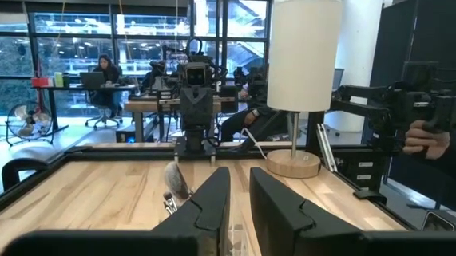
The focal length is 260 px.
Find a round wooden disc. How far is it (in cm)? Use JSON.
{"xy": [301, 167], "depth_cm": 65.6}
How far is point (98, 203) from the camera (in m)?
0.525
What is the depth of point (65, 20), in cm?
424.9
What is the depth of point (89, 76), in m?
3.829
